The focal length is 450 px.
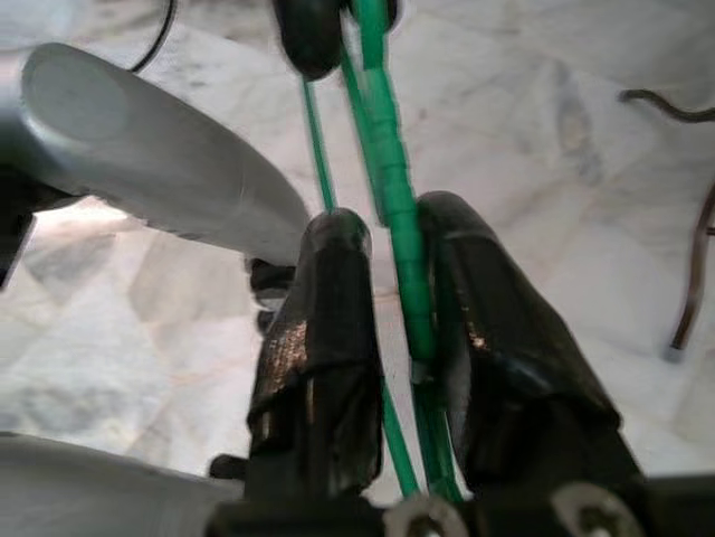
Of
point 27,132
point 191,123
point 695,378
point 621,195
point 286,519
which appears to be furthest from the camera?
point 621,195

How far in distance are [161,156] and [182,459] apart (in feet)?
2.299

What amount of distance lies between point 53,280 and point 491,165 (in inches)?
39.04

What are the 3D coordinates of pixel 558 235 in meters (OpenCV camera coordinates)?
(0.400, -0.053, 0.901)

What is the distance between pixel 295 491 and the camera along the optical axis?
0.070 m

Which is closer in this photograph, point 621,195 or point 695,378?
point 695,378

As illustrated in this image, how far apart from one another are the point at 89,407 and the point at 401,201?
0.989 metres

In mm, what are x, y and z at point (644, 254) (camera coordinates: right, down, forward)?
(554, -15, 872)

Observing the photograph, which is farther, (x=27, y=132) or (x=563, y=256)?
(x=563, y=256)

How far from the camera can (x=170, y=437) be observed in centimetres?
83.2

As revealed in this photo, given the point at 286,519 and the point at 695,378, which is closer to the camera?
the point at 286,519

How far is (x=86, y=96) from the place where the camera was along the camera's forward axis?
255 mm

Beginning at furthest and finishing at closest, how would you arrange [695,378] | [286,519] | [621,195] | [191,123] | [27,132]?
1. [621,195]
2. [695,378]
3. [191,123]
4. [27,132]
5. [286,519]

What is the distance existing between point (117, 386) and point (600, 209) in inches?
40.00

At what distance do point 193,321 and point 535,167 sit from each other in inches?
30.77

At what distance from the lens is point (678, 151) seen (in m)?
0.954

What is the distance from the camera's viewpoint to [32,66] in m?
0.241

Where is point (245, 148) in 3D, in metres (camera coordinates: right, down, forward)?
(-0.086, -0.088, 0.354)

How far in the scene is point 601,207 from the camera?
0.918 m

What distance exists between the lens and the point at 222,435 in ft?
2.700

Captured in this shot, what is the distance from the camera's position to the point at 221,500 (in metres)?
0.279

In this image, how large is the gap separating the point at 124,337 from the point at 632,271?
1.006 meters

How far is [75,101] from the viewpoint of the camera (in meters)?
0.250
